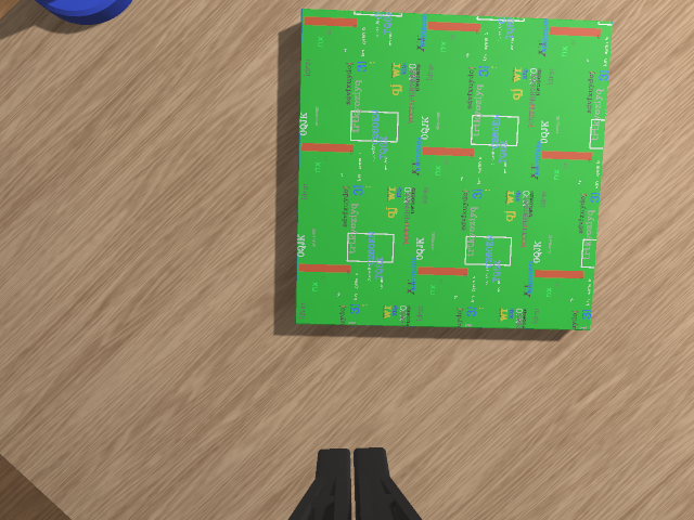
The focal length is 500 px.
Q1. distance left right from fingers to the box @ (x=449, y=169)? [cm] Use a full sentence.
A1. Seen from the wrist camera, the box @ (x=449, y=169) is offset from the fingertips by 7.9 cm right.

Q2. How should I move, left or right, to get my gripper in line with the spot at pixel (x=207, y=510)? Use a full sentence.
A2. The spot at pixel (x=207, y=510) is positioned to the gripper's left.

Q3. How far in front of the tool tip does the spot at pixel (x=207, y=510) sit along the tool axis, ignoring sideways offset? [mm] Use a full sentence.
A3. The gripper's remaining advance to be level with the spot at pixel (x=207, y=510) is 273 mm.

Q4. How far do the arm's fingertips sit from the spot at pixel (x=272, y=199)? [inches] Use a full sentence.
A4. The Euclidean distance from the gripper fingertips to the spot at pixel (x=272, y=199) is 11.6 in.

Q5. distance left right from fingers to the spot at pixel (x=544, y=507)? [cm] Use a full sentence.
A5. The lateral move that lines the hand up with the spot at pixel (x=544, y=507) is 17.5 cm right.

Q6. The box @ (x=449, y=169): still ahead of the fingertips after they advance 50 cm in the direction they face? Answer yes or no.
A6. no

